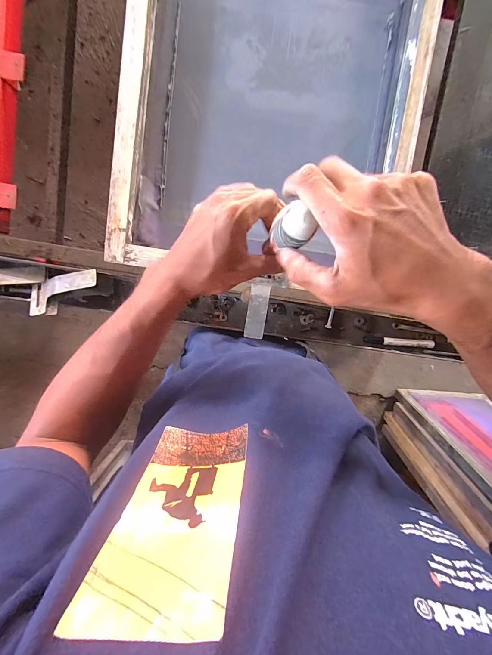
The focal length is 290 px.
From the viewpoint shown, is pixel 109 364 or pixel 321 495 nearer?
pixel 321 495

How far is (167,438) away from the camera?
25.6 centimetres

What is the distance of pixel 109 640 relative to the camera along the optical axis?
5.19 inches

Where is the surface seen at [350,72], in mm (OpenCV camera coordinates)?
(171, -419, 479)

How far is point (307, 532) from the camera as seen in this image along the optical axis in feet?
0.570

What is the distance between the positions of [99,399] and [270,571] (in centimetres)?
21.1

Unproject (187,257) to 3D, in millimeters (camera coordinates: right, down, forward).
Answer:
(-53, -62, 262)

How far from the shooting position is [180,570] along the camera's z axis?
0.157 meters

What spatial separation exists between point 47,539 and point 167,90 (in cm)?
57.7

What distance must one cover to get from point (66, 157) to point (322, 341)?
3.954 feet

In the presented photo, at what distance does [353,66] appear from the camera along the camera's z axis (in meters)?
0.478

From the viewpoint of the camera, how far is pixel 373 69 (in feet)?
1.567

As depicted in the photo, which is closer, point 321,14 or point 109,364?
point 109,364

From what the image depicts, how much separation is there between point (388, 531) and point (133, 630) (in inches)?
6.24

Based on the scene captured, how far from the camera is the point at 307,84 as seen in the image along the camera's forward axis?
47.9 centimetres

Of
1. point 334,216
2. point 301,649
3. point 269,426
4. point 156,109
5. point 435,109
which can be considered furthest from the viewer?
point 435,109

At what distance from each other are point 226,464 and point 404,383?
1396 millimetres

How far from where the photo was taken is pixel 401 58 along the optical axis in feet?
1.548

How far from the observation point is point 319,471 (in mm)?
221

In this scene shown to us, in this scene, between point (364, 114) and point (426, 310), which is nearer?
point (426, 310)

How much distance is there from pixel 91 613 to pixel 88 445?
0.564 feet

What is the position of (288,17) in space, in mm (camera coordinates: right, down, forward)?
(68, -493, 464)

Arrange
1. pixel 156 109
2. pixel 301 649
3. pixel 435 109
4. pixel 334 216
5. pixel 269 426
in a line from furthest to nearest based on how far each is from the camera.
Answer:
pixel 435 109, pixel 156 109, pixel 269 426, pixel 334 216, pixel 301 649
